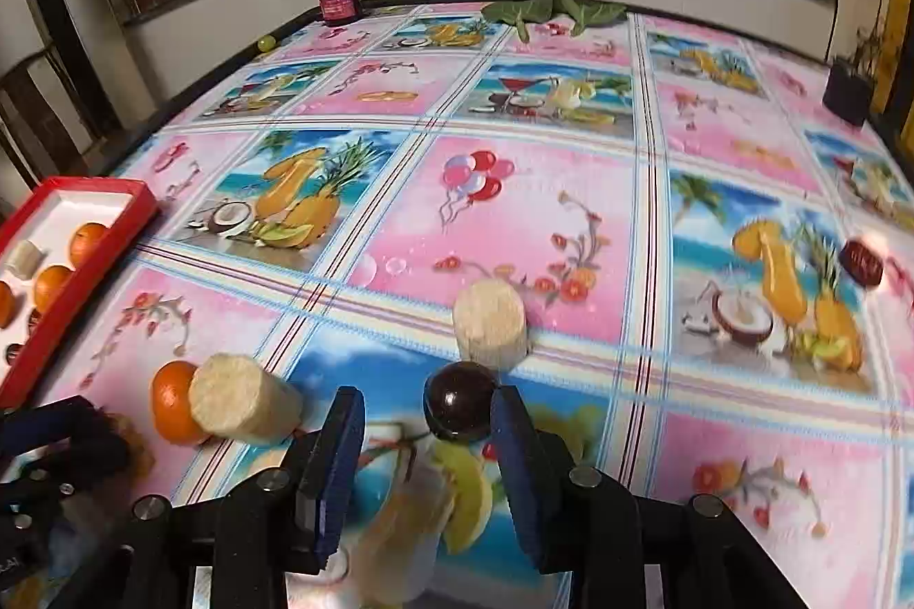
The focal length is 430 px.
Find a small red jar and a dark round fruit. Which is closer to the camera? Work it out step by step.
Small red jar: pixel (339, 1), depth ≈ 49.1 cm
Dark round fruit: pixel (459, 400), depth ≈ 13.5 cm
Depths: 13.5 < 49.1
Closer to the camera: dark round fruit
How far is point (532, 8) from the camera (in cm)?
41.7
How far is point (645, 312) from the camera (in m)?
0.163
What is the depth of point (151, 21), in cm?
136.3
